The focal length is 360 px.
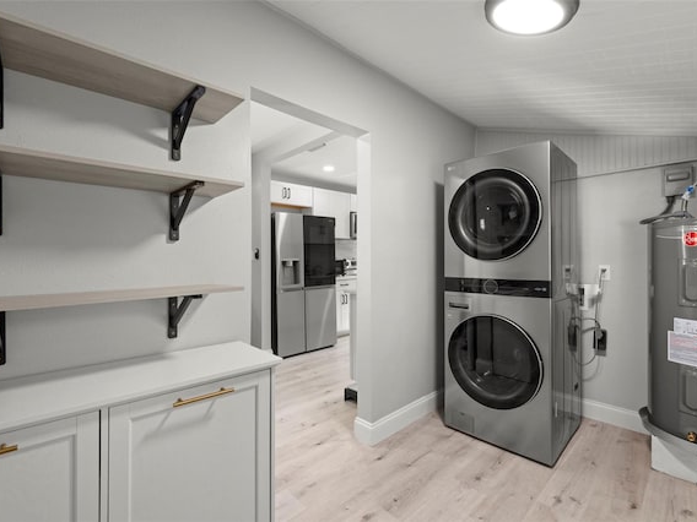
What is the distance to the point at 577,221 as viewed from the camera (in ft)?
8.32

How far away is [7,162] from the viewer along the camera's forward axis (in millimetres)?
997

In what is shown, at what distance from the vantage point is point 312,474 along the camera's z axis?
1.98 meters

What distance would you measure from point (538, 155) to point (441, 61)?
0.75 metres

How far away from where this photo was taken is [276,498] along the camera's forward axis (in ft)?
5.87

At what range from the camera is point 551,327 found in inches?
76.6

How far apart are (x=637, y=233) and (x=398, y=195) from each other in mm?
1654

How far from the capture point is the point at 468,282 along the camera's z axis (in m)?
2.31

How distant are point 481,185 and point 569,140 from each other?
40.2 inches

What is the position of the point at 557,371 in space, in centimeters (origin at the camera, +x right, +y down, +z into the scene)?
(122, 64, 203)

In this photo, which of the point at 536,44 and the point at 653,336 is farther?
the point at 653,336

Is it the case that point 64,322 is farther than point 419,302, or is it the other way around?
point 419,302

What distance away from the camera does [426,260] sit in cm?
267

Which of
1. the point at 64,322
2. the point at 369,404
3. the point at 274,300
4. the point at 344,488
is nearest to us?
the point at 64,322

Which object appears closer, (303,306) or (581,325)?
(581,325)

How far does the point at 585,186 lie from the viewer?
102 inches

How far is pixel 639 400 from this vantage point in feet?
7.80

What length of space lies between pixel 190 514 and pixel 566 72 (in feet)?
7.98

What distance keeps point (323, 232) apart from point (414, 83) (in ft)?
8.32

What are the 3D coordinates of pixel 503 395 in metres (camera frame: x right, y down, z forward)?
(0.95, 0.82, 2.15)

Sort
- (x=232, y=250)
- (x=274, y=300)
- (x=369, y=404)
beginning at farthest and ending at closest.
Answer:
(x=274, y=300) → (x=369, y=404) → (x=232, y=250)

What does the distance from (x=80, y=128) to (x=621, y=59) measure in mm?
2169

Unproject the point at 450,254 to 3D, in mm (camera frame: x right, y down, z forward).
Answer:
(698, -45, 2400)
